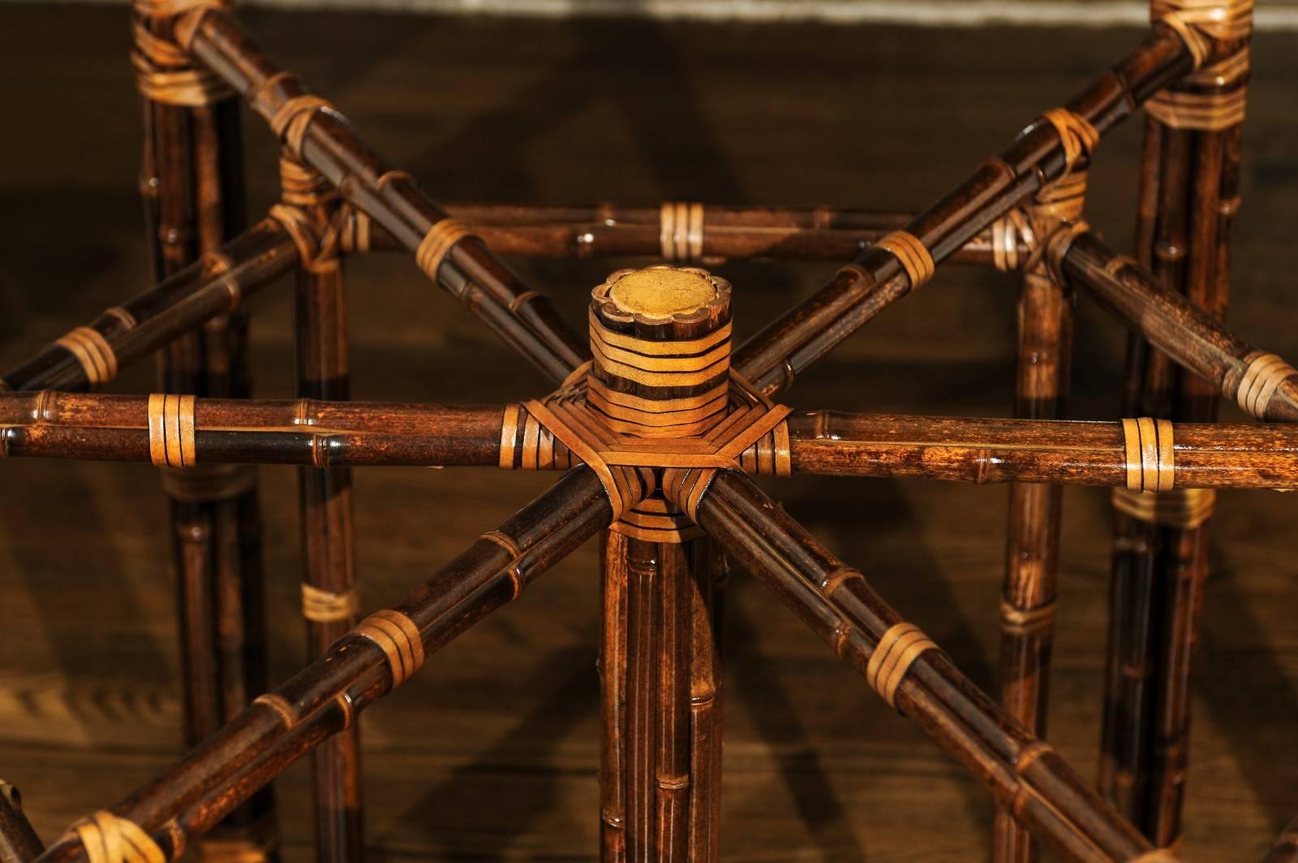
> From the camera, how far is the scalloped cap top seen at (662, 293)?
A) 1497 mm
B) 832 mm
A)
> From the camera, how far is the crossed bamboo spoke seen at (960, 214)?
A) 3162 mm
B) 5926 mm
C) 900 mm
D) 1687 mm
D)
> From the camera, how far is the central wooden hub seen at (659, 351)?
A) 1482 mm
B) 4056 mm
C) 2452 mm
A)
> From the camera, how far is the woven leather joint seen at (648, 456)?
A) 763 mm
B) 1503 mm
B)
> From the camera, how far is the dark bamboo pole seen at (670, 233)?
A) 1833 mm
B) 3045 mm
A)
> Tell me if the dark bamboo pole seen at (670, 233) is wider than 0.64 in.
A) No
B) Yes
B)
